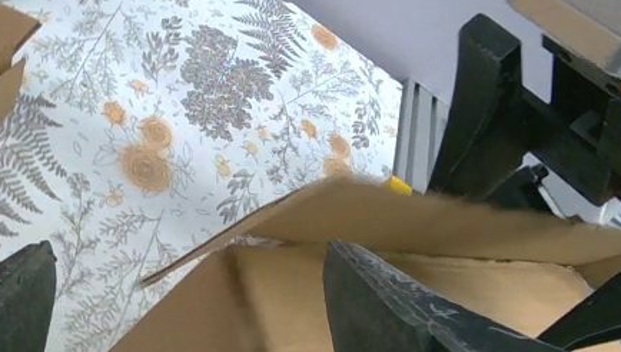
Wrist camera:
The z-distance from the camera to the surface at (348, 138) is 0.675 metres.
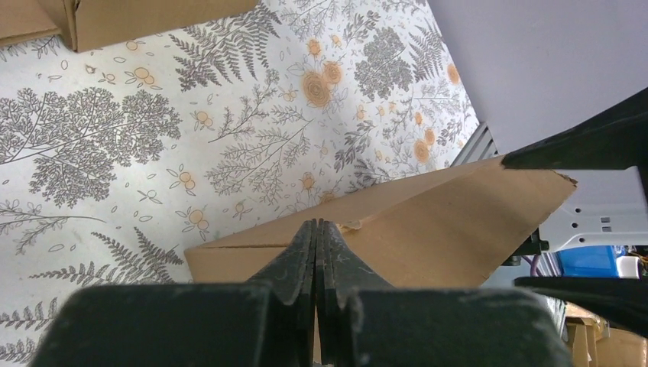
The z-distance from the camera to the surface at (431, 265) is 0.164 metres.
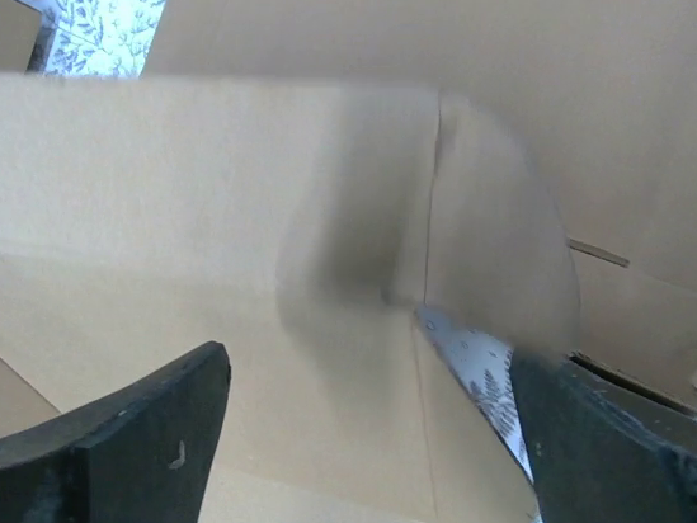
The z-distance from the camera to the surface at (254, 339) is 0.188 metres.
